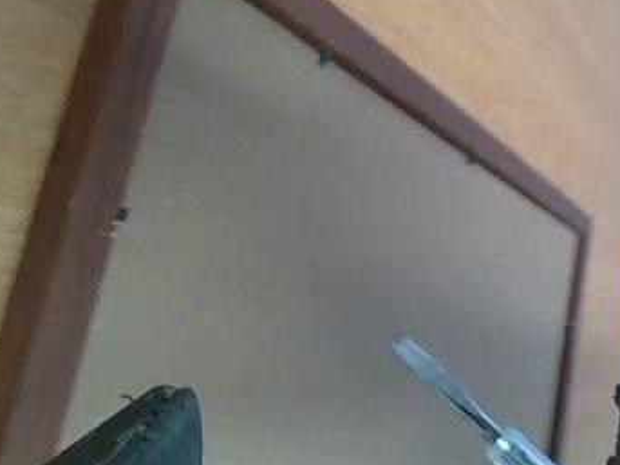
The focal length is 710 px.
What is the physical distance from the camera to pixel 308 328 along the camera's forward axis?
27.9 centimetres

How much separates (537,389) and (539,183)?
144 mm

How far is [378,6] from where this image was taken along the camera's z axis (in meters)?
0.306

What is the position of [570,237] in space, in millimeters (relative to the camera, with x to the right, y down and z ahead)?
(193, 4, 508)

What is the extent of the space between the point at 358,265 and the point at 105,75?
0.144 meters

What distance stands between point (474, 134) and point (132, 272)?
0.697 ft

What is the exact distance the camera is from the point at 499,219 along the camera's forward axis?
15.99 inches

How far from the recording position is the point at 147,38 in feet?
0.654

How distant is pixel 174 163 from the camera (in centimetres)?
22.0

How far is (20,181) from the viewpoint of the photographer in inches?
7.48

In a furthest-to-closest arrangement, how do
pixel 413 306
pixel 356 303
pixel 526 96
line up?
1. pixel 526 96
2. pixel 413 306
3. pixel 356 303

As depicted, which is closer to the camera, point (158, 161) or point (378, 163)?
point (158, 161)

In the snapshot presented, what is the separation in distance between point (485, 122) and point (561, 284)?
0.164m

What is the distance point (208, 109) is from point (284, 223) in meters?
0.054

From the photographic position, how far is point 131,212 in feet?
0.691

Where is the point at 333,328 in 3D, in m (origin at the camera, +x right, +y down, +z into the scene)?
(0.010, 0.038, 0.292)

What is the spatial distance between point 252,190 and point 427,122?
0.380ft

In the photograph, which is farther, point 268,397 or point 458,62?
point 458,62

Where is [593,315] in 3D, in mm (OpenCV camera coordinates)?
(248, 73, 599)

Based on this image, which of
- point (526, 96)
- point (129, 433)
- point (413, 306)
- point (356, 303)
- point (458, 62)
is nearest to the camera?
point (129, 433)

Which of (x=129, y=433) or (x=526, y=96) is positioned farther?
(x=526, y=96)

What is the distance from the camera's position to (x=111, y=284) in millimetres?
208

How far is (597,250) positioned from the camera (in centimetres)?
59.6
